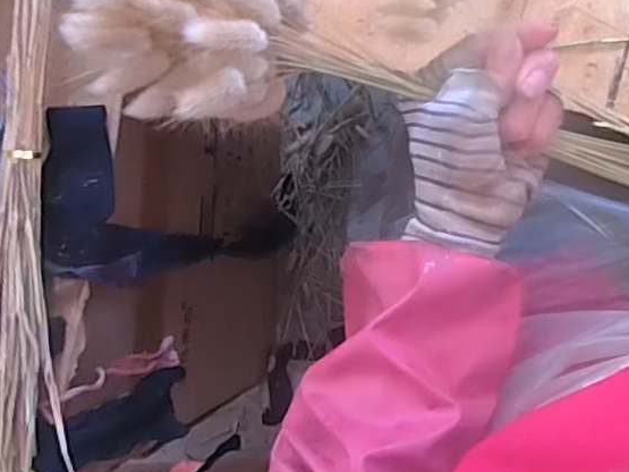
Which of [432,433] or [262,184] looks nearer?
[432,433]

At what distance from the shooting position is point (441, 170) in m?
0.325

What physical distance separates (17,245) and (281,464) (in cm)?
20.0

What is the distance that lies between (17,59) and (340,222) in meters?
0.616

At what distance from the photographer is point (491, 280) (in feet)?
1.049

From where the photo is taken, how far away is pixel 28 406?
16.24 inches

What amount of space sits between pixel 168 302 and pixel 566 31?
0.439 meters

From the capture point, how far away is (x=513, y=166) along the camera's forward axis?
0.334 m

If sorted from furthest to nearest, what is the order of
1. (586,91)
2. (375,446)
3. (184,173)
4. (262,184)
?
(262,184), (184,173), (586,91), (375,446)

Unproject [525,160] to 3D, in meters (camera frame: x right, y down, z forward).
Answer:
(0.115, -0.041, 0.338)

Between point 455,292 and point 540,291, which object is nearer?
point 455,292

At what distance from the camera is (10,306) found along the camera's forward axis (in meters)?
0.396

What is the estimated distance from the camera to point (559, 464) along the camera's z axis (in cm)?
20.4

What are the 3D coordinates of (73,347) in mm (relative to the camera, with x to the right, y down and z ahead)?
(-154, 73, 432)

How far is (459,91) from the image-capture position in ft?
1.043

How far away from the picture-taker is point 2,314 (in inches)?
15.55

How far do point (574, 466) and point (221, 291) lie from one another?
2.592 feet

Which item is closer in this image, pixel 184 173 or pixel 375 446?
pixel 375 446

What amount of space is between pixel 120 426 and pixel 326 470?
0.790 feet

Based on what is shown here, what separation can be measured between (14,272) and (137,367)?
0.464ft

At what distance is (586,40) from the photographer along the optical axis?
38.6 centimetres

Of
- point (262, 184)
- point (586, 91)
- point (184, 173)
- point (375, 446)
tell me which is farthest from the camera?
point (262, 184)

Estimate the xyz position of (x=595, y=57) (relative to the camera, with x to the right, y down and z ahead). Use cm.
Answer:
(17.5, -11.1, 38.6)
